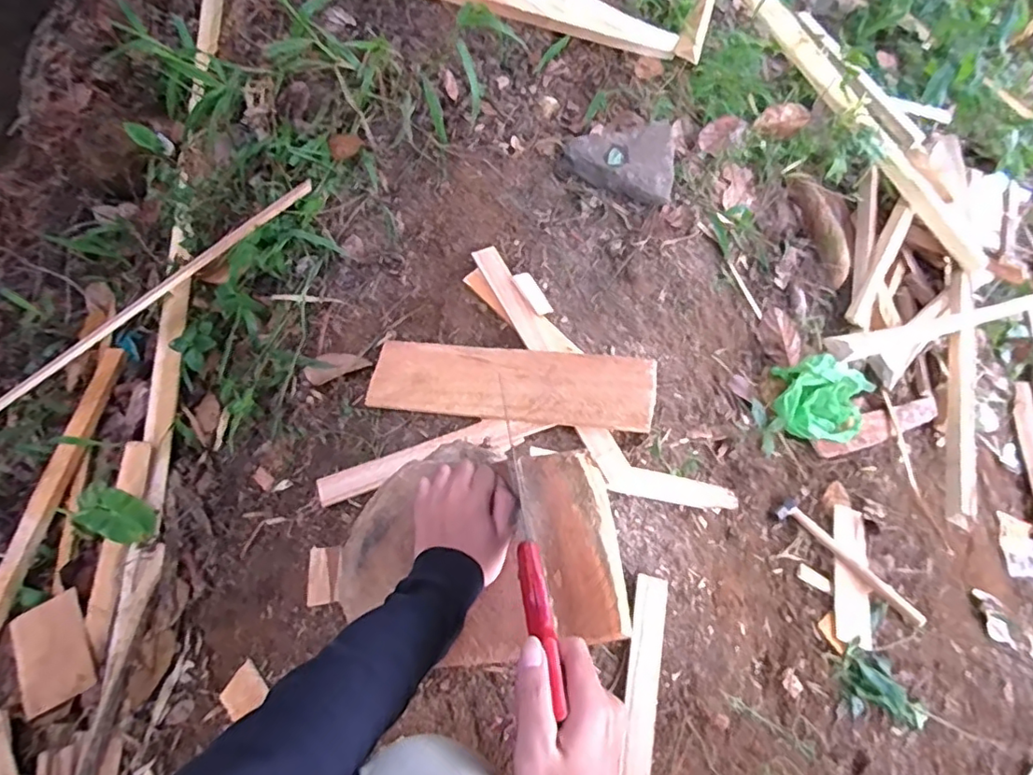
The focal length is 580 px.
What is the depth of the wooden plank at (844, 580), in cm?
87.6
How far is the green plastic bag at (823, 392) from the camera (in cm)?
95.2
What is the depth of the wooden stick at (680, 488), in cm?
80.6
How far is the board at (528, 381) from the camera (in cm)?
81.1
